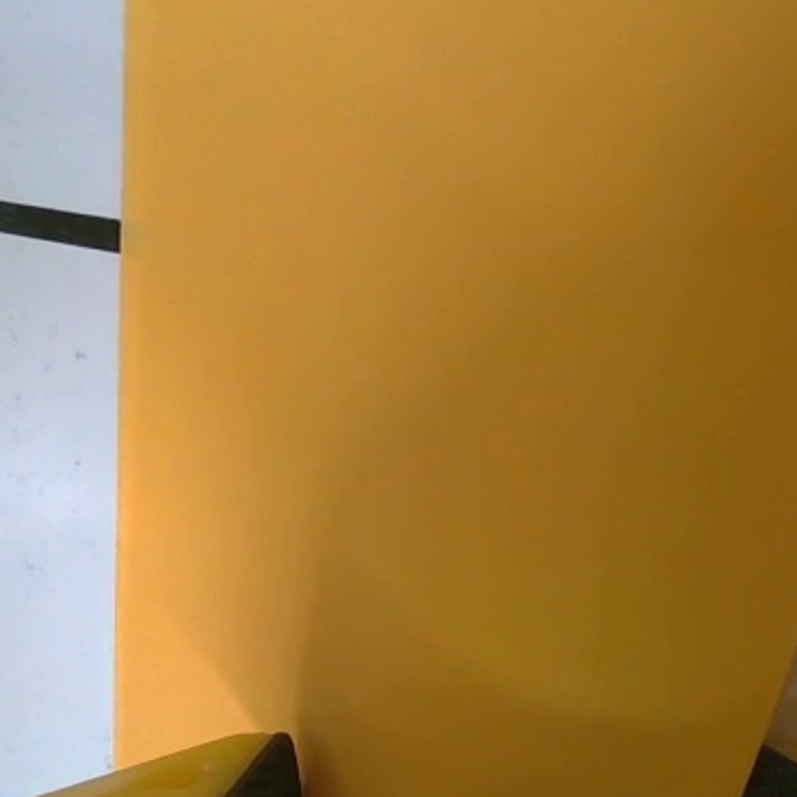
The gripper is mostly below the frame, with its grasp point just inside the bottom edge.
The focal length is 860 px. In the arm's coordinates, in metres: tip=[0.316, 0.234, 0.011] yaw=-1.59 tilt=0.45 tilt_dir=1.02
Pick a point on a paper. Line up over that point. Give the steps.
Paper: at (538, 362)
Spot straight below the gripper: (531, 773)
Offset right in the picture ≈ 0.005 m
Offset up in the picture ≈ 0.046 m
Picture right, in the arm's axes = (cos(yaw), sin(yaw)) = (cos(-1.59), sin(-1.59)) = (-0.019, -1.000)
Picture up, in the arm's axes = (-sin(yaw), cos(yaw)) = (1.000, -0.019)
Move = offset right * picture right + offset up * picture up = 0.005 * (-0.019, -1.000) + 0.046 * (1.000, -0.019) = (0.046, -0.006) m
Goal = tip + move = (0.316, 0.234) + (0.046, -0.006) = (0.362, 0.228) m
Distance to move = sqrt(0.046^2 + (-0.006)^2) = 0.046 m
Lined up before moving (within 0.02 m)? 0.046 >= 0.02, so no
